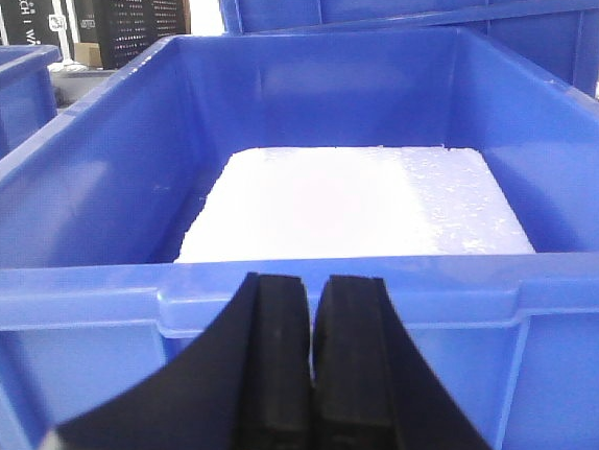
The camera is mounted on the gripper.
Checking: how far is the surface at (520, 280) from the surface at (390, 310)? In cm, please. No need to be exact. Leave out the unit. 7
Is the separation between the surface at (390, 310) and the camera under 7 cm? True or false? False.
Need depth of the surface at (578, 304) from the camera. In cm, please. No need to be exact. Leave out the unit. 16
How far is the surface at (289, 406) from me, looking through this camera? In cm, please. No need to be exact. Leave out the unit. 8
